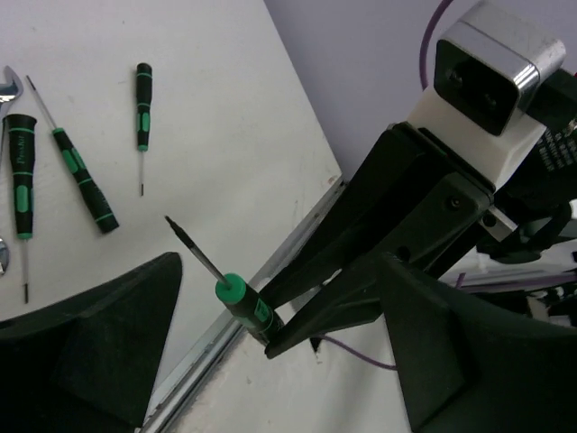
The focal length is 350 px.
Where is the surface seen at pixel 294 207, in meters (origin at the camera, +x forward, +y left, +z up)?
(0.577, -0.006, 0.023)

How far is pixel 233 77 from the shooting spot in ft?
1.721

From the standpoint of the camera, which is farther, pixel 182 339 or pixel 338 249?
pixel 182 339

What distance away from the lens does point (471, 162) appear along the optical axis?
0.541 feet

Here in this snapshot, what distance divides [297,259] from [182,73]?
36.4 cm

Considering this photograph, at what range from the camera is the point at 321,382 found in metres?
0.516

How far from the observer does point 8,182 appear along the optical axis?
0.880 feet

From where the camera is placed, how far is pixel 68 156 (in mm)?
301

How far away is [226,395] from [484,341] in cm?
36.7

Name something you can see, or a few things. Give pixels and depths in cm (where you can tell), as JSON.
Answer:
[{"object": "screwdriver", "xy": [236, 296], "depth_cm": 14.5}, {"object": "silver wrench", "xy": [6, 87]}]

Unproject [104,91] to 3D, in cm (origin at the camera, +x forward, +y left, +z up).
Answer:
(35.1, 18.8, 13.1)

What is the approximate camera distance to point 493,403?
2.60 inches

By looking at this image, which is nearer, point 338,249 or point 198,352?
point 338,249

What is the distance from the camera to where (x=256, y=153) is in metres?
0.528

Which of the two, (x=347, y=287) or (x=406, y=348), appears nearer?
(x=406, y=348)

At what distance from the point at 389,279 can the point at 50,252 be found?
10.83 inches

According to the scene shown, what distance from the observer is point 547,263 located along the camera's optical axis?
418 millimetres

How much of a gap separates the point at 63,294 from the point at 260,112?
0.386 metres
